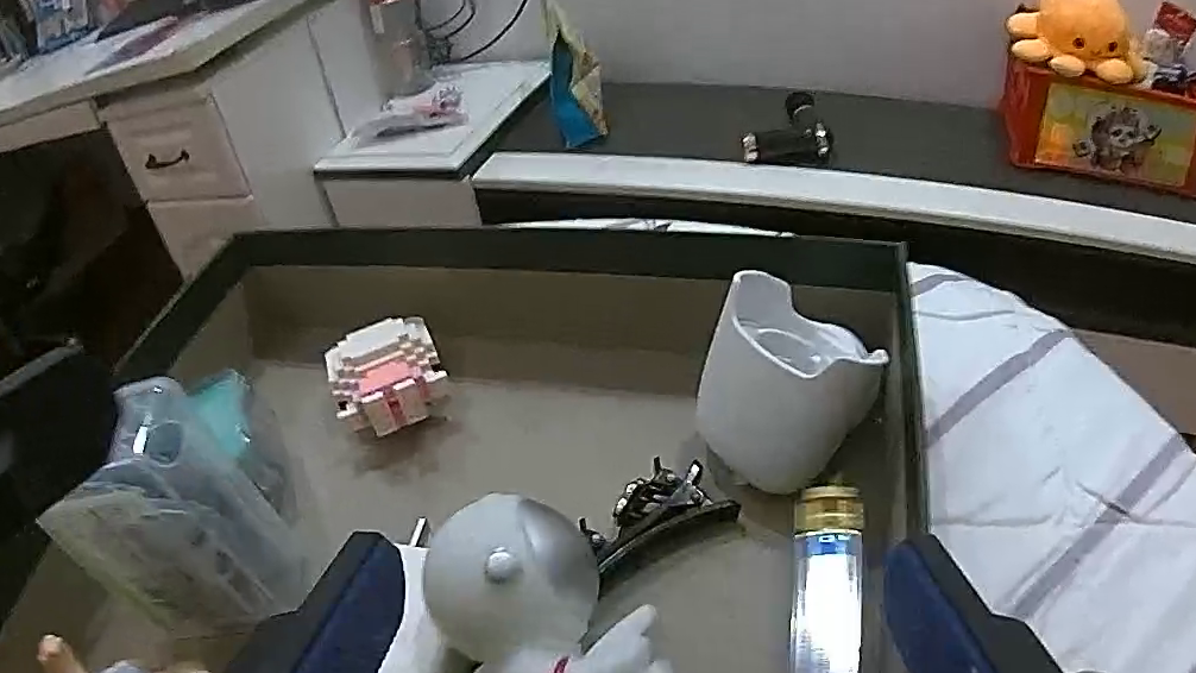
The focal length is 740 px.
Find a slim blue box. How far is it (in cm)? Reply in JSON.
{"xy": [828, 622], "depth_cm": 17.5}
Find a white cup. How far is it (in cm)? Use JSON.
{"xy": [779, 396], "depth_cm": 20.6}
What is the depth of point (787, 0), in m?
1.099
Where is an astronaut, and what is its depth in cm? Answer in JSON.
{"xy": [534, 622], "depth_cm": 15.4}
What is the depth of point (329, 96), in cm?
113.3
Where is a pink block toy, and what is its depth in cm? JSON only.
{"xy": [386, 377], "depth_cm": 25.1}
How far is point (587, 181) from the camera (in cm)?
101.5
